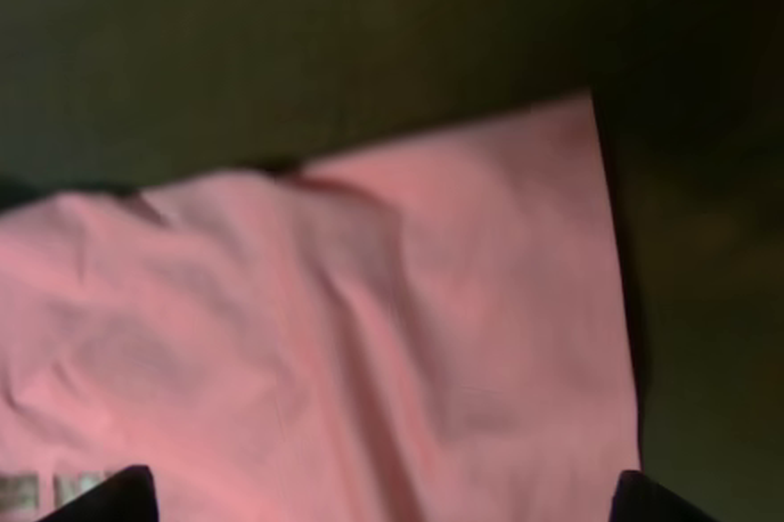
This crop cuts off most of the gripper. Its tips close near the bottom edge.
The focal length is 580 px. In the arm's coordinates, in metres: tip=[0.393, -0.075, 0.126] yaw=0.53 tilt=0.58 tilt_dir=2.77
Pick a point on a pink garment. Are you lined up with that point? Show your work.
Pink garment: at (326, 339)
Going straight down, the gripper lands at: (518, 403)
Gap right in the picture ~ -0.083 m
Gap up in the picture ~ 0.022 m
Picture right, in the arm's axes = (cos(yaw), sin(yaw)) = (cos(0.53), sin(0.53)) = (0.863, 0.506)
Picture up, in the arm's axes = (-sin(yaw), cos(yaw)) = (-0.506, 0.863)
Move = gap right * picture right + gap up * picture up = -0.083 * (0.863, 0.506) + 0.022 * (-0.506, 0.863) = (-0.083, -0.023) m
New position = tip + move = (0.393, -0.075) + (-0.083, -0.023) = (0.310, -0.098) m
Distance to move = sqrt((-0.083)**2 + (-0.023)**2) = 0.086 m
Lined up (within 0.02 m)? 0.086 >= 0.02, so no
